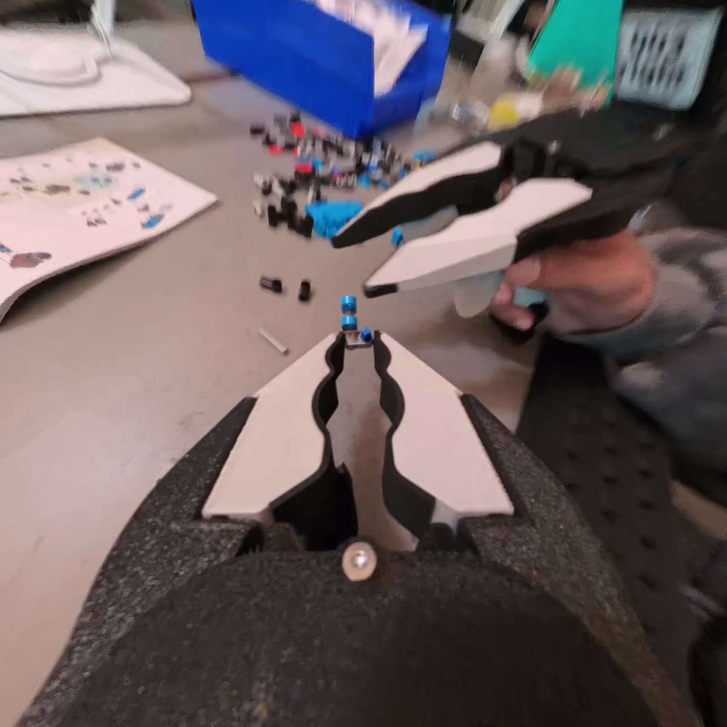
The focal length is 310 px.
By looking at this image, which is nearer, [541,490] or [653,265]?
[541,490]

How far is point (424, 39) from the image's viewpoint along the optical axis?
442 mm

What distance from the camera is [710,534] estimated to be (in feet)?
0.673

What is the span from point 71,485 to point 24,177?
239 millimetres

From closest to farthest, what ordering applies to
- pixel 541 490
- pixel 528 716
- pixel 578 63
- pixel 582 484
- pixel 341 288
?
pixel 528 716 → pixel 541 490 → pixel 582 484 → pixel 341 288 → pixel 578 63

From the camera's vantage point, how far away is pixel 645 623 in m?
0.145

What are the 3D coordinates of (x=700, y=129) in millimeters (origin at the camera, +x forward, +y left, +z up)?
(138, -152, 106)

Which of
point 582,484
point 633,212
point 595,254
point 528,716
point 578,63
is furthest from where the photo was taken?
point 578,63

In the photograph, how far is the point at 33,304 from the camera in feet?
0.592

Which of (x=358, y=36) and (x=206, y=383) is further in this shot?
(x=358, y=36)

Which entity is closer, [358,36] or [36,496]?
[36,496]

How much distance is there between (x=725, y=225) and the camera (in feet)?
2.605

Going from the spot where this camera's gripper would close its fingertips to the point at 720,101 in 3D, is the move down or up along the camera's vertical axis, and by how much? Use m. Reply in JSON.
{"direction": "up", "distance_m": 0.097}

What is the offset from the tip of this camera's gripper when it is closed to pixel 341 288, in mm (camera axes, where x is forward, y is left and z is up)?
(95, 18, 47)

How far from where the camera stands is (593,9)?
83.1cm

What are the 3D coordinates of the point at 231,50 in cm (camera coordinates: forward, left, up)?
(40.5, 17.5, 41.5)

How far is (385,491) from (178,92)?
489 mm

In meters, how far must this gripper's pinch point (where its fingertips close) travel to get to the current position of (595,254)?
0.128

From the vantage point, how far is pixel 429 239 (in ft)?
0.426

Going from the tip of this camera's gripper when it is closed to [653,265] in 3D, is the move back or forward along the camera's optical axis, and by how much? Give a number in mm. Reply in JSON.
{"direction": "forward", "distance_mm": 39}

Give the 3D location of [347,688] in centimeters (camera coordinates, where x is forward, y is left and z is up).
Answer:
(3.9, 0.2, -4.2)

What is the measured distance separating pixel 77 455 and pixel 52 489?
1.5 centimetres

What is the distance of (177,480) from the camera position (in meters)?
0.069

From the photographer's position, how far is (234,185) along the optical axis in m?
0.288

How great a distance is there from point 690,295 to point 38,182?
1.482 ft

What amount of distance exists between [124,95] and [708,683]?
25.33 inches

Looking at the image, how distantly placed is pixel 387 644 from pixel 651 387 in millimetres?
256
